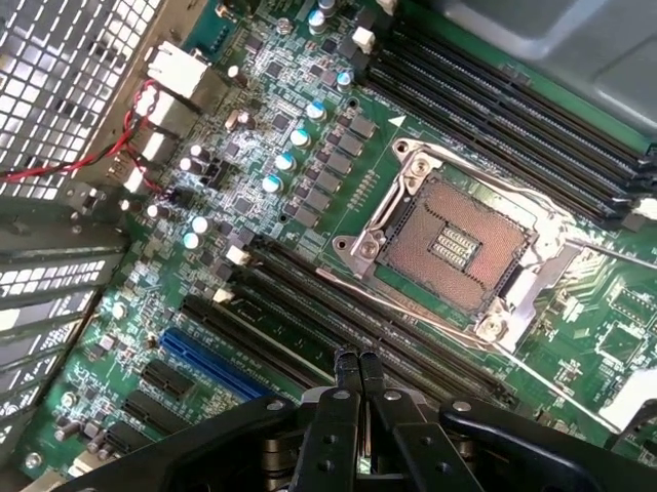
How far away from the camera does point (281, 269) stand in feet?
0.660

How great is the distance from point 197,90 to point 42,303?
0.381 ft

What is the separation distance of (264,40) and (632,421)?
22.4 centimetres

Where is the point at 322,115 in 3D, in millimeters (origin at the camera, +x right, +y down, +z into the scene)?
(-2, -65, 192)

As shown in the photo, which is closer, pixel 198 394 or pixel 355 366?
pixel 355 366

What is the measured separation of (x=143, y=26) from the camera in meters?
0.165

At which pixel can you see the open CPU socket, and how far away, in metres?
(452, 247), 0.196 metres

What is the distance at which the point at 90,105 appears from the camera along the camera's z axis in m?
0.164

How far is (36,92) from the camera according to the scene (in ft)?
0.458

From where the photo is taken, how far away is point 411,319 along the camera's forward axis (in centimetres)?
19.9

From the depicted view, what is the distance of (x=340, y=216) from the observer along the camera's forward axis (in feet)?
0.660

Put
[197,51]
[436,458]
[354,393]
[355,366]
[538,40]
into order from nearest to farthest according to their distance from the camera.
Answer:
1. [436,458]
2. [354,393]
3. [355,366]
4. [538,40]
5. [197,51]

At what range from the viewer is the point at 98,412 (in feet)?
0.714

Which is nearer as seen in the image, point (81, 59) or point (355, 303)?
point (81, 59)

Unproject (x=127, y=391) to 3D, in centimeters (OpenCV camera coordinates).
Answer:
(-10.8, 7.6, 21.7)

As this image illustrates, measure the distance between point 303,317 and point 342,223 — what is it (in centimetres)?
5.0

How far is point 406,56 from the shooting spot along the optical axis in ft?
0.626

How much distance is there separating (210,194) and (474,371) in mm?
157
